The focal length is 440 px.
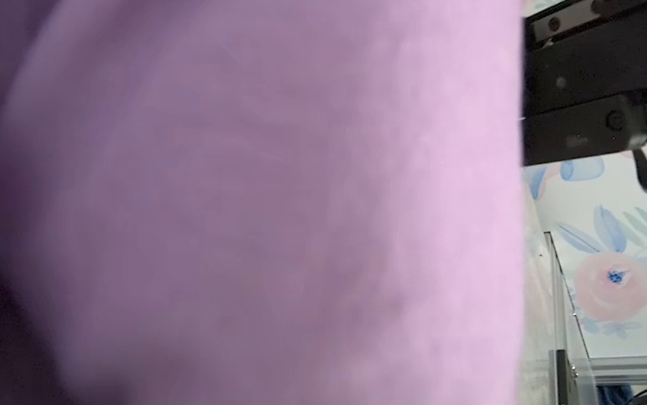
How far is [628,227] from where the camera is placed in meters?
0.673

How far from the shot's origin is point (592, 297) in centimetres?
76.5

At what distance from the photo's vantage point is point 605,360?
2.711ft

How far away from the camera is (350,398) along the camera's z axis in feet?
0.219

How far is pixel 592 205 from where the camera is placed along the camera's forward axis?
674 mm
